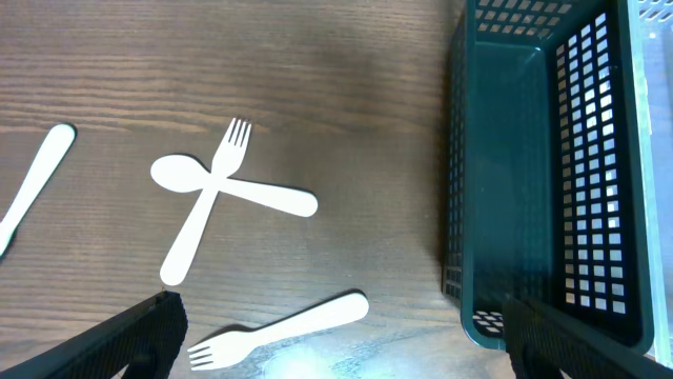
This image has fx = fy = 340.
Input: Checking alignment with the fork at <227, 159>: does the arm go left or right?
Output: Left.
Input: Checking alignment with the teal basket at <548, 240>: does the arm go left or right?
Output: Right.
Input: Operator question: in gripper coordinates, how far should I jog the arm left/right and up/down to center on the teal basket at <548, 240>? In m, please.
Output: 0.197 meters to the right, 0.110 meters down.
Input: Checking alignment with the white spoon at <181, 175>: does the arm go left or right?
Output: Left.
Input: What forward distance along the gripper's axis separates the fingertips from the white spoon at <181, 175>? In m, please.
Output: Approx. 0.223 meters.
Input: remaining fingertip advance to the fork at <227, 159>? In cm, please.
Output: Approx. 23.4 centimeters.
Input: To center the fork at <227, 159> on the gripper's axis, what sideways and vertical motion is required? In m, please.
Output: 0.106 meters to the left, 0.044 meters down.
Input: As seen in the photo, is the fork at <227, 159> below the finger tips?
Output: No.
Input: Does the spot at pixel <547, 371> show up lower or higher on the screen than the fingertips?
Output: Lower.
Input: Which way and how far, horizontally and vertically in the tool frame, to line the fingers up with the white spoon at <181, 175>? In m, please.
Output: 0.148 meters to the left, 0.056 meters down.
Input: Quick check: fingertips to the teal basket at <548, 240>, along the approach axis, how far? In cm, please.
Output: Approx. 19.5 centimeters.
